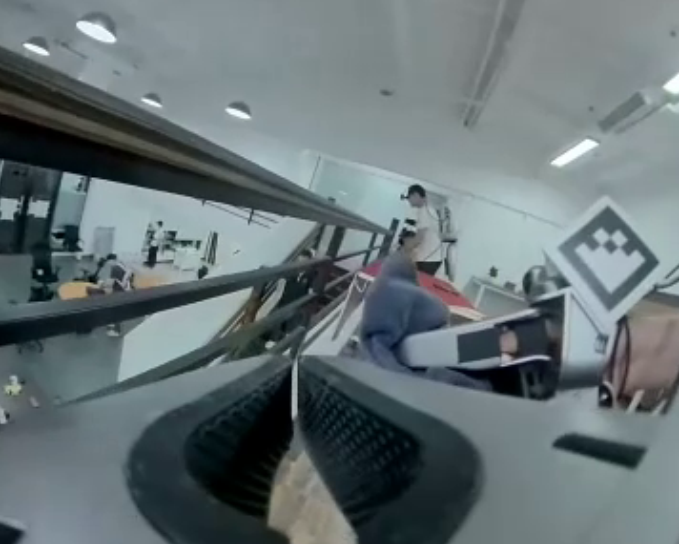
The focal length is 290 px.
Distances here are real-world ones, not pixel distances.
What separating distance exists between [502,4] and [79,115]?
3.689 metres

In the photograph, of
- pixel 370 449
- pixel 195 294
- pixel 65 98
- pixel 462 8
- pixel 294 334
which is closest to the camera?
pixel 370 449

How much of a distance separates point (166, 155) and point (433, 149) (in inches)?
230.67

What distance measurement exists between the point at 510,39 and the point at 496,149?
282.9 centimetres

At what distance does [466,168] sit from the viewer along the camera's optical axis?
17.375 feet

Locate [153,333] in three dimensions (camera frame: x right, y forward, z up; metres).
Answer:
(-1.706, 2.404, -0.641)

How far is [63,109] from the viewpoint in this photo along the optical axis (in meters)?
0.146

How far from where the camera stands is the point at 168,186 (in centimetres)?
31.2

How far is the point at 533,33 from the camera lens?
2.318m

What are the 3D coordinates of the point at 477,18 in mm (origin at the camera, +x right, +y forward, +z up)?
(1737, 2426, 2788)

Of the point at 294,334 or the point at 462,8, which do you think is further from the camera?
the point at 462,8

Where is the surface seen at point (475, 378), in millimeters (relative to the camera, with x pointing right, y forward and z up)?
(100, 207, -80)

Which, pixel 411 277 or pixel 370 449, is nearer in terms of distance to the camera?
pixel 370 449

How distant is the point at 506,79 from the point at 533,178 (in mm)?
2482

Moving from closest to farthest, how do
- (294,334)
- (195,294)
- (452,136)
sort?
1. (195,294)
2. (294,334)
3. (452,136)

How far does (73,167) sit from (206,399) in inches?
10.30

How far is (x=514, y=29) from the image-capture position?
2345 millimetres

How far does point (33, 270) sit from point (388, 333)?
731.0cm

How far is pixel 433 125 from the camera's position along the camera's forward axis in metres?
5.162

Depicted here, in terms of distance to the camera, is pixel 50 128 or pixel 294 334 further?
pixel 294 334

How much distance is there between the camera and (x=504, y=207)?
532.5 cm

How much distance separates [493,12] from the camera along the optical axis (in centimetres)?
227.7

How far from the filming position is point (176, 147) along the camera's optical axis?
28.5cm
